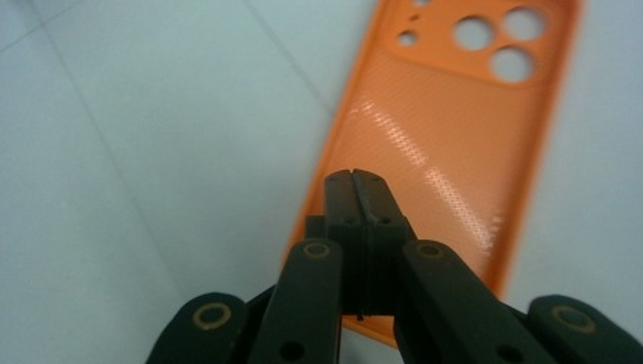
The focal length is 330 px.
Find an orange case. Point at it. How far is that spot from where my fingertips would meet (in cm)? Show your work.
Where the fingertips would meet: pixel (347, 201), depth ≈ 11.2 cm
Orange case: pixel (440, 126), depth ≈ 13.3 cm
Forward = object depth − fingertip depth = 13.3 − 11.2 = 2.1 cm
Right of the fingertips ≈ 4.0 cm
Down from the fingertips ≈ -2.9 cm
Distance = √(forward² + right² + down²) = √(2.1² + 4.0² + (-2.9)²) = 5.4 cm
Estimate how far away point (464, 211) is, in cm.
12.6
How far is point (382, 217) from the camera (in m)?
0.079
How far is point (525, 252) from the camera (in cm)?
12.1
